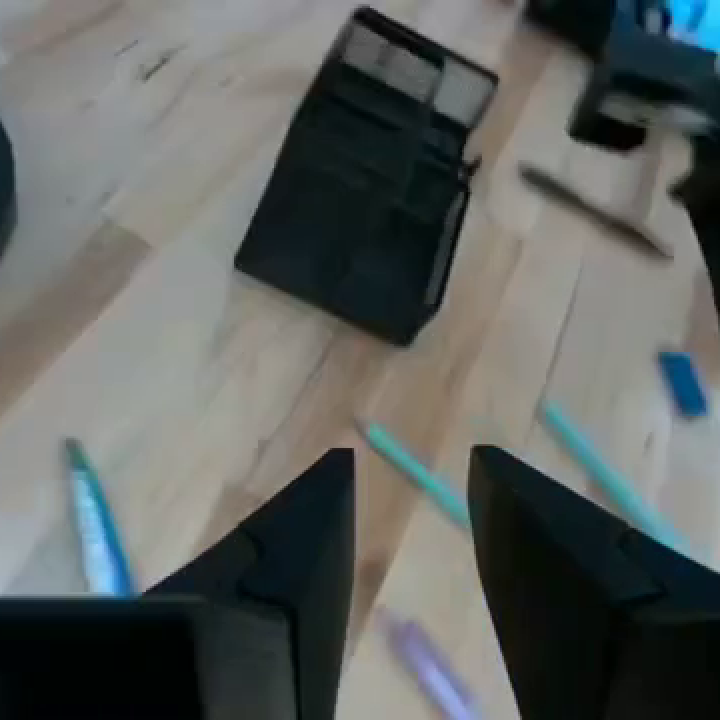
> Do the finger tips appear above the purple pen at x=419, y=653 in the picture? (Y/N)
Y
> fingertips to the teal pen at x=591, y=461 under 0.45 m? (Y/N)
Y
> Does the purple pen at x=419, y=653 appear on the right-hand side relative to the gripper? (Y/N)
Y
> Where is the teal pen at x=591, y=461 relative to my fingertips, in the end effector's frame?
right by 0.120 m, down by 0.119 m and forward by 0.229 m
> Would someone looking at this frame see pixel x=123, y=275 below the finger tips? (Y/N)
N
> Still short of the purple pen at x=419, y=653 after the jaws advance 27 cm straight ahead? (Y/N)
N
